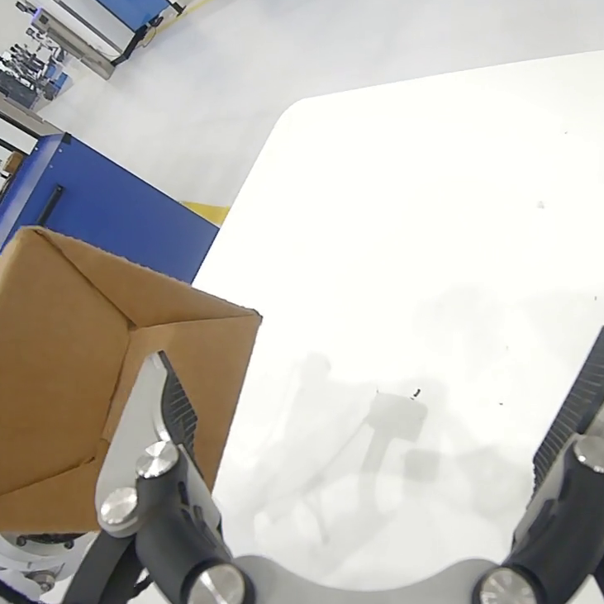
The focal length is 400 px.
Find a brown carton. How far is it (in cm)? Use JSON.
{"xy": [64, 325], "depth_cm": 12.1}
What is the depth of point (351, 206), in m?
0.51
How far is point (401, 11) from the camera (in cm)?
182.0
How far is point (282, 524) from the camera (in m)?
0.40
